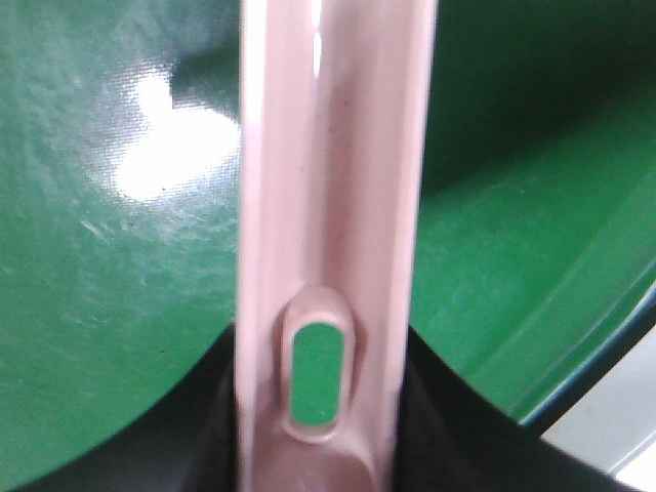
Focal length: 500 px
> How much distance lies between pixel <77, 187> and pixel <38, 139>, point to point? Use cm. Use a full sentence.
The real-world distance between pixel <77, 187> and pixel <38, 139> is approximately 1.8 cm.
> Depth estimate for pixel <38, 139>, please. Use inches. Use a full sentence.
Pixel <38, 139> appears at a camera distance of 6.4 in.
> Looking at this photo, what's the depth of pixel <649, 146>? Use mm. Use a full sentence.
In camera coordinates, pixel <649, 146> has a depth of 167 mm.
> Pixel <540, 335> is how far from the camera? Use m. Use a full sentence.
Measured from the camera, pixel <540, 335> is 0.202 m away.
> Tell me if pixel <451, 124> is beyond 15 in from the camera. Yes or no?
No
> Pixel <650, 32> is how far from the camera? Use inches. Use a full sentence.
The distance from the camera to pixel <650, 32> is 5.9 in.
